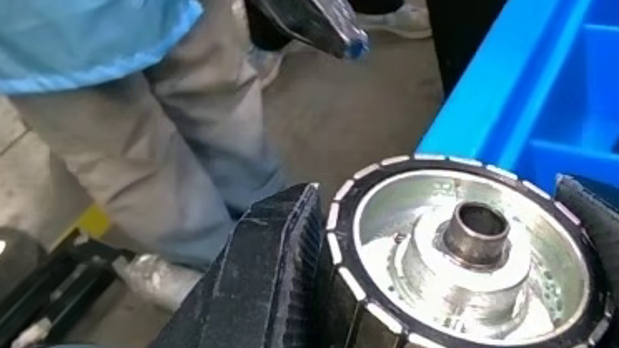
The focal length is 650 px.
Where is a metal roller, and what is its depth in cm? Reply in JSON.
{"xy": [463, 305], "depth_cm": 7.3}
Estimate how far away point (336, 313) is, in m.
0.08
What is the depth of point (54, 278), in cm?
104.8
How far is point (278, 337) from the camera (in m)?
0.07
